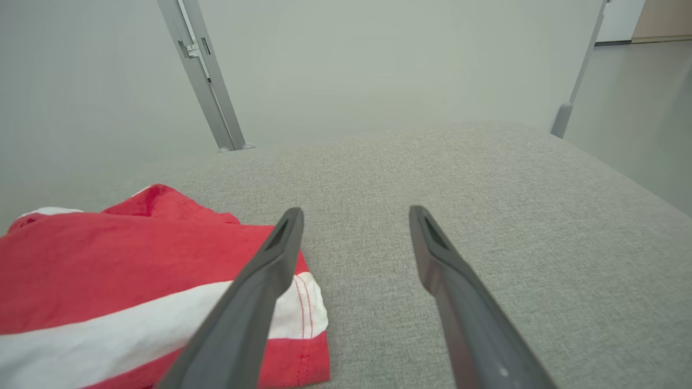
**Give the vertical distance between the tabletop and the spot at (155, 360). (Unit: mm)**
29 mm.

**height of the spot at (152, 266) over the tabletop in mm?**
47 mm.

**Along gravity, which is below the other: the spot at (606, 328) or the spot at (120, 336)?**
The spot at (606, 328).

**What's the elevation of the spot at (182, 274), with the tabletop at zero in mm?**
40 mm.

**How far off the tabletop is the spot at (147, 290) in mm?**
42 mm.

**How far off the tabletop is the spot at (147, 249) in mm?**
50 mm.

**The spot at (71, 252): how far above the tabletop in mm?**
57 mm.

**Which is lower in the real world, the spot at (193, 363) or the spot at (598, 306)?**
The spot at (598, 306).

